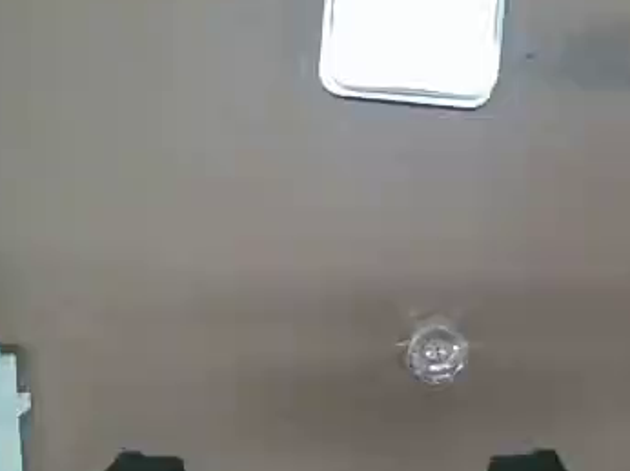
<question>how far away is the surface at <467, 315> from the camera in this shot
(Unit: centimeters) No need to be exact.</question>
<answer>Maybe 64 cm.</answer>
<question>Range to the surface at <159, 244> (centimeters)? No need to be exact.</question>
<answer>The surface at <159, 244> sits about 65 cm away.</answer>
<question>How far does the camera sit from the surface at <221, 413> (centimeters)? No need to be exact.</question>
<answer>Somewhere near 67 cm.</answer>
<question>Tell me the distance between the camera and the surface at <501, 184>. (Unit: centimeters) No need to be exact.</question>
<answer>Approximately 62 cm.</answer>
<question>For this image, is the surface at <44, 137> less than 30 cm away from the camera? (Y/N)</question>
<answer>N.</answer>
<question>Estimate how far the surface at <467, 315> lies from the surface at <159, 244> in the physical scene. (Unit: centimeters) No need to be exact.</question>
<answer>Estimated: 29 cm.</answer>
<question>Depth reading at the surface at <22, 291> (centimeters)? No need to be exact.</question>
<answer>Somewhere near 66 cm.</answer>
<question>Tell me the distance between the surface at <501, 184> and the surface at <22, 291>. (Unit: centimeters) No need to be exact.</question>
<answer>Roughly 44 cm in a straight line.</answer>
